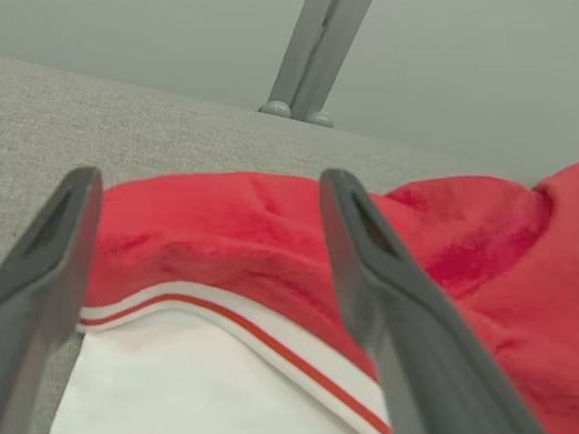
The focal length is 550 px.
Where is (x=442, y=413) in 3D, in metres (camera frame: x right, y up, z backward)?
(0.017, -0.022, -0.069)

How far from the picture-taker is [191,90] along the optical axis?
66.3cm

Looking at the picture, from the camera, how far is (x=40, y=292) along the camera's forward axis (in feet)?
0.239

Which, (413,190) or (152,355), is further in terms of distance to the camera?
(413,190)

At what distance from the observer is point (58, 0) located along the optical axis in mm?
556

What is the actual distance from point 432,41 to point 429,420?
2.254 feet

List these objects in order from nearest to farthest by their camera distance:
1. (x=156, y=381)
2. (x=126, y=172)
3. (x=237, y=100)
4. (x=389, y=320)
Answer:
1. (x=389, y=320)
2. (x=156, y=381)
3. (x=126, y=172)
4. (x=237, y=100)

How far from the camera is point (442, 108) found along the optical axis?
75.7 cm

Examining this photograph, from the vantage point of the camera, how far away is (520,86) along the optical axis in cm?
76.1

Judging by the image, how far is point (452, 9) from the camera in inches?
26.32

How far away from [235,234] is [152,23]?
46.3 cm

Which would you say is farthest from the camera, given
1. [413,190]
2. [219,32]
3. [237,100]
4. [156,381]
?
[237,100]

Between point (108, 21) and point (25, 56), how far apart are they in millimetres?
111

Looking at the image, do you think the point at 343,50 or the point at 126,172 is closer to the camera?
the point at 126,172

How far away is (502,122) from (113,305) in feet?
2.339

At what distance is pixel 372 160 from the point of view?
1.267 ft

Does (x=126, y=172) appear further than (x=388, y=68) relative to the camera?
No

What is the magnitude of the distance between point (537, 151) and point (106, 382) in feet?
2.599

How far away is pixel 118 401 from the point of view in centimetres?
17.9

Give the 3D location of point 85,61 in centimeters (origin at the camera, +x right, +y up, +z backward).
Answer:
(-24.4, 18.8, -60.8)

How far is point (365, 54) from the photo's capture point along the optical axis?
683 mm

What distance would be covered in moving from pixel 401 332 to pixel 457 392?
10 mm

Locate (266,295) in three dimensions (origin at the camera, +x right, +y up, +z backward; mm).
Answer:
(-9, -29, -209)
